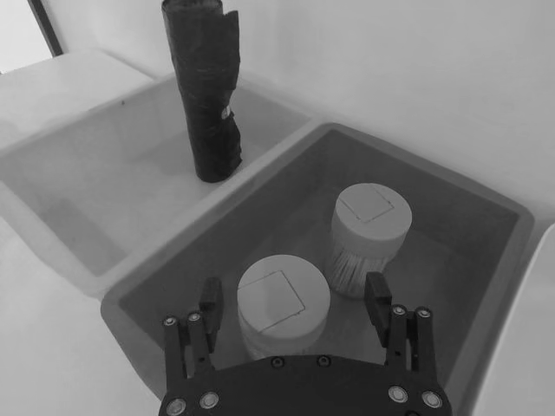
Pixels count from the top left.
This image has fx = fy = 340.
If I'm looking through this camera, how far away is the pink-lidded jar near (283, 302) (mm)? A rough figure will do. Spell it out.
one hundred seventy-eight millimetres
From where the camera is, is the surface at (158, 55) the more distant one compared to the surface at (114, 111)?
yep
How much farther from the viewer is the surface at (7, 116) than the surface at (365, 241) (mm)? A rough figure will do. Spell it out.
two hundred nineteen millimetres
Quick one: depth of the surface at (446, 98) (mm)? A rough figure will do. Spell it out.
two hundred sixty-four millimetres
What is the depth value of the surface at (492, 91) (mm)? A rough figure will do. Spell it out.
two hundred forty millimetres
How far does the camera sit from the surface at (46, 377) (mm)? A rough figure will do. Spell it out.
two hundred twenty-nine millimetres
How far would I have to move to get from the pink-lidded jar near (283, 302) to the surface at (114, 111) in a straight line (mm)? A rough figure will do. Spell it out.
two hundred sixty-five millimetres
